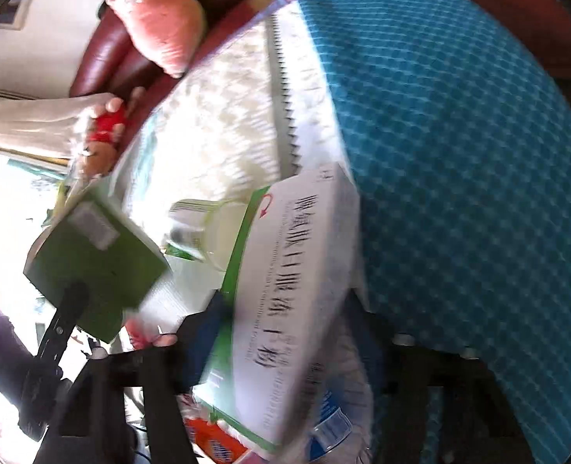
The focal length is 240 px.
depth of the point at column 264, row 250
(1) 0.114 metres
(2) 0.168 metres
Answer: 1
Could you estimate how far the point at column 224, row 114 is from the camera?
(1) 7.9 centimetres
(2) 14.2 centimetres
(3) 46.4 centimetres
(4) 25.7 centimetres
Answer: 4
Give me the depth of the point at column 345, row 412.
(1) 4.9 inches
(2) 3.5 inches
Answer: 1
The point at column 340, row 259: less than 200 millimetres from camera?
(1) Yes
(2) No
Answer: 1
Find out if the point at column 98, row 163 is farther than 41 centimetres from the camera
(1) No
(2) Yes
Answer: 2
